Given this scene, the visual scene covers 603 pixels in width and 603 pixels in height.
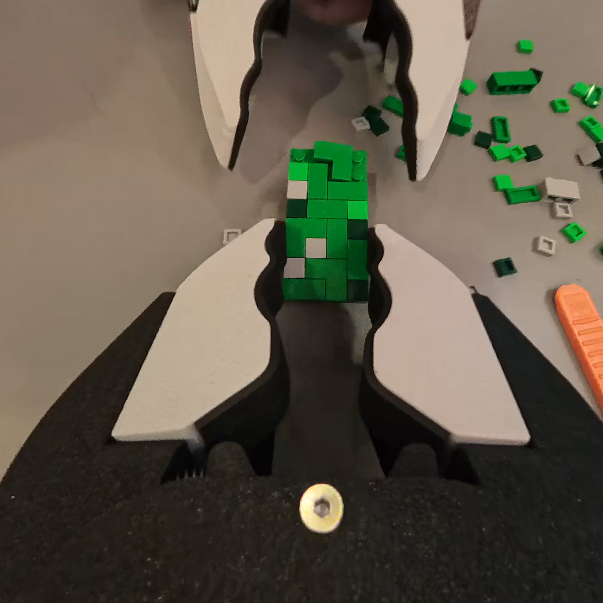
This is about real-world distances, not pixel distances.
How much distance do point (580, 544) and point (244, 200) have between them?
0.520ft

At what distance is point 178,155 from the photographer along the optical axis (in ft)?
0.581

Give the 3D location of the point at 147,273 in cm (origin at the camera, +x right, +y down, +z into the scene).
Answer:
(-6.6, -1.4, 16.2)

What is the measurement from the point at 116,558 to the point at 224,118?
133 mm

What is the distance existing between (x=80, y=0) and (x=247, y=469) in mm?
278

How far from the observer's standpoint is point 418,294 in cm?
9.2

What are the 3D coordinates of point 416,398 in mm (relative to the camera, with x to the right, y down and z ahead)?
(22, 17, 70)

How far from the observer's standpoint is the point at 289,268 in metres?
0.138

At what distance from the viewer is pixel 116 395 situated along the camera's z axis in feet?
0.241

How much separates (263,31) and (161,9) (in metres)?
0.118

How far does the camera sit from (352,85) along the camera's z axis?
0.628 feet

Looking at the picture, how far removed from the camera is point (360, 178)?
14.3cm

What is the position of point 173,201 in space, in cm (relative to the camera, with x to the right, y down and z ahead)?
(-5.9, -4.8, 17.0)

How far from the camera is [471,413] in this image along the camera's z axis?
0.220 ft

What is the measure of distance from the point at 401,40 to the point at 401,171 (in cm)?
5.9

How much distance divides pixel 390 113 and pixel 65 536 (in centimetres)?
20.4

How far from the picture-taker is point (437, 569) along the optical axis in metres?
0.048

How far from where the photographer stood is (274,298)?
0.106 metres
